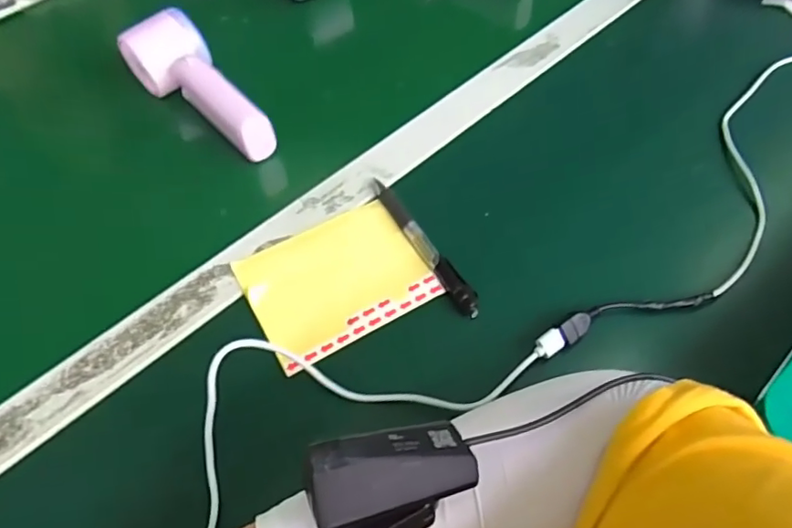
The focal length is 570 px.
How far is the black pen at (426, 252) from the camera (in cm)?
41.6
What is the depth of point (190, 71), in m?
0.44
